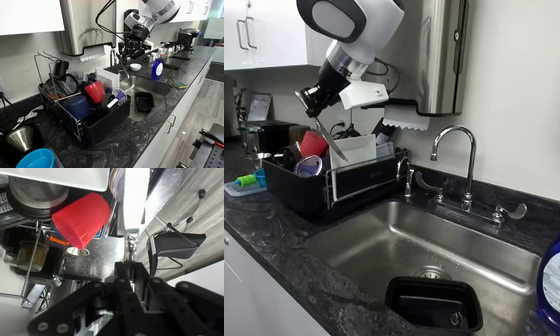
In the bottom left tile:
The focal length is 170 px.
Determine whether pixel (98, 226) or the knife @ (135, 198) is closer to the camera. the knife @ (135, 198)
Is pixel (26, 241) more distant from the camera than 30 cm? yep
